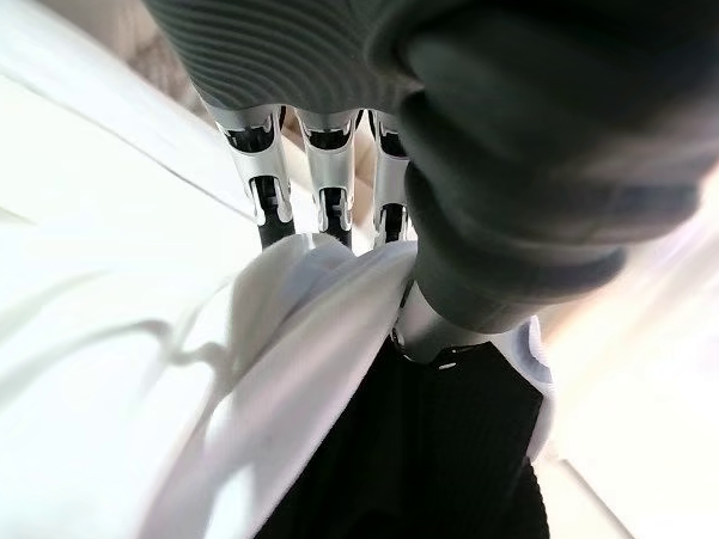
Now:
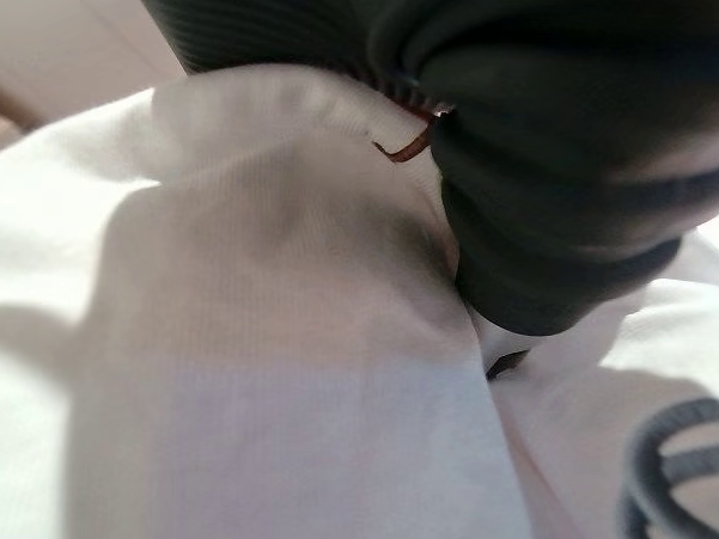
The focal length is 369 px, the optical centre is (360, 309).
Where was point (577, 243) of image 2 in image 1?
on the gripper
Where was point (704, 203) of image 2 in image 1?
on the gripper
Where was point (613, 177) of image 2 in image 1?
on the gripper
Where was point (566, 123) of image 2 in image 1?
on the gripper
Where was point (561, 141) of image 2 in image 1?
on the gripper
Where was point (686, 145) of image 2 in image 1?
on the gripper
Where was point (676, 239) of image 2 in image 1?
on the gripper
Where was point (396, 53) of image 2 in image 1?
on the gripper
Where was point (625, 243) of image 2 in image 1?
on the gripper
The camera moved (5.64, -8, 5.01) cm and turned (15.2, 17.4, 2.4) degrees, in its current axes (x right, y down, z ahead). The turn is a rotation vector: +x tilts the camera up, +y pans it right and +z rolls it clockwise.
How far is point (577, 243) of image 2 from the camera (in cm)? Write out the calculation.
In image 1: it moves with the camera, so can't triangulate
Depth by eye ≈ 6.2 cm
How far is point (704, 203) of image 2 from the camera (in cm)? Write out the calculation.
In image 1: it moves with the camera, so can't triangulate
Depth by eye ≈ 5.5 cm
